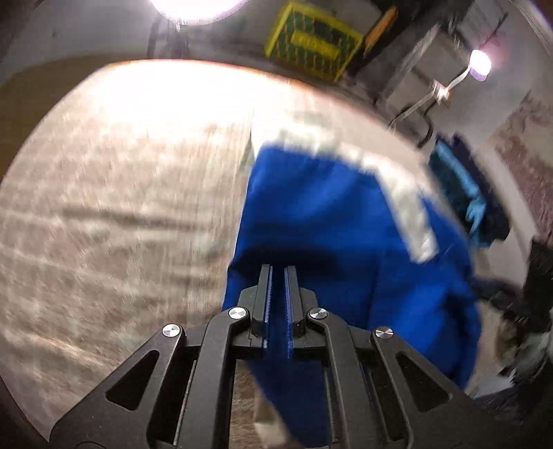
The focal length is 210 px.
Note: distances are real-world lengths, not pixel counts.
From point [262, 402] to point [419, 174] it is 55 centimeters.
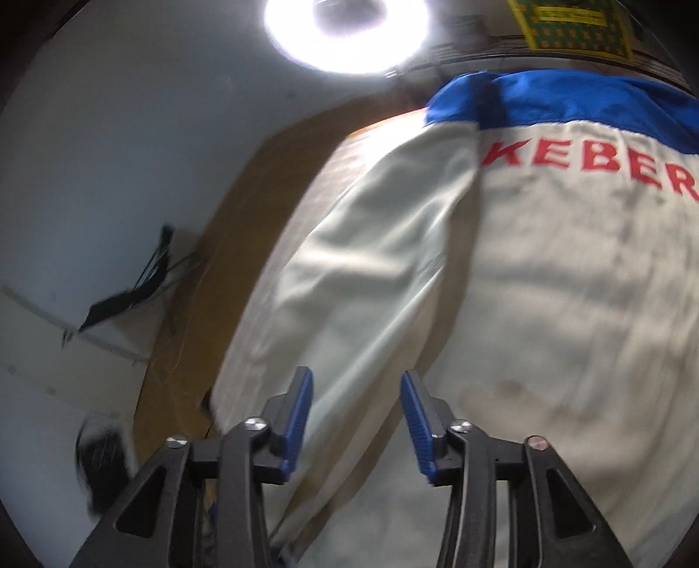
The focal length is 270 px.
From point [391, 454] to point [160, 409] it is 196 centimeters.
